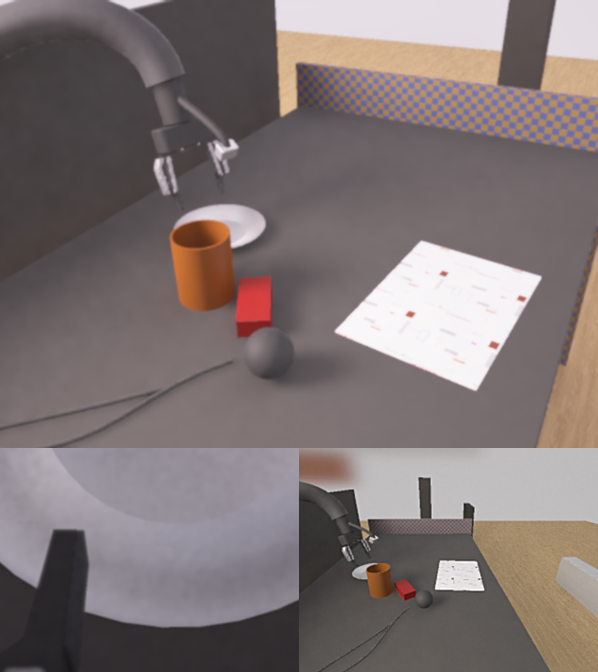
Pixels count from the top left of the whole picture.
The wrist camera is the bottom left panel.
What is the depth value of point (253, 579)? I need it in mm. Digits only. 179
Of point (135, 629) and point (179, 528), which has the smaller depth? point (179, 528)
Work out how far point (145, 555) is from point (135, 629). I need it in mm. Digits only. 43
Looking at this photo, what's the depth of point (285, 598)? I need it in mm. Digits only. 178
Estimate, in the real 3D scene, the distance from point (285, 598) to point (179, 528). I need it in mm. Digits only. 47
